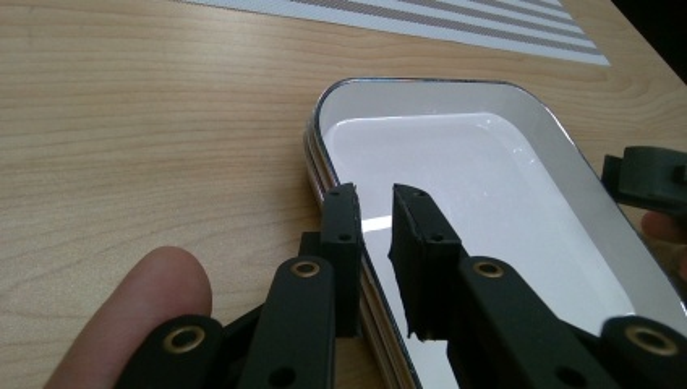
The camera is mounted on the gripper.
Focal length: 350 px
The depth of pixel column 537, row 218 is 7.2 inches.
The distance between the lens and pixel column 545, row 153 is 7.9 inches.
As far as I can tell, pixel column 443, row 81 is 6.8 inches from the camera.
Pixel column 378, row 308 and pixel column 530, row 243 sit about 4.7 inches from each other.
The distance between the lens and pixel column 530, row 243 is 6.9 inches.
The actual distance between pixel column 545, row 153 and pixel column 537, row 218 is close to 1.7 inches.
Given pixel column 378, row 308 and pixel column 307, row 193, the farther one from the lens is pixel column 307, row 193.
Measured in 3D, the distance from pixel column 443, row 81 to pixel column 307, row 193 is 3.5 inches.
